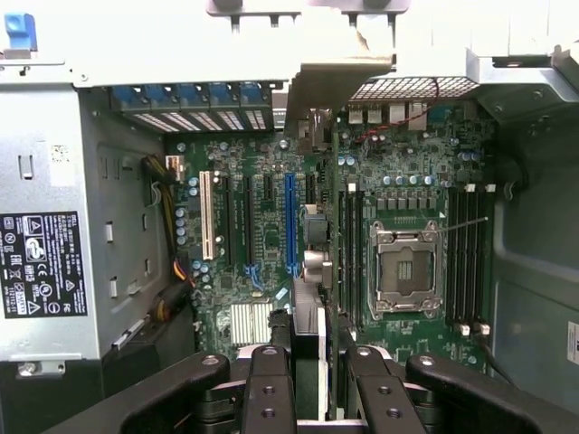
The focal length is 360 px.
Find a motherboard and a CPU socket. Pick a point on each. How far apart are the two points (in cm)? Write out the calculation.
Motherboard: pixel (389, 203), depth ≈ 35.1 cm
CPU socket: pixel (404, 258), depth ≈ 35.9 cm
Offset in the image plane ≈ 5.7 cm
Depth offset = 35.9 - 35.1 = 0.8 cm
Straight-line distance = √(offset in the image plane² + depth offset²) = √(5.7² + 0.8²) = 5.8 cm
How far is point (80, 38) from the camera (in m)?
0.354
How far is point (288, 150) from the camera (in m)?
0.350
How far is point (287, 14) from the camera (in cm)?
35.7
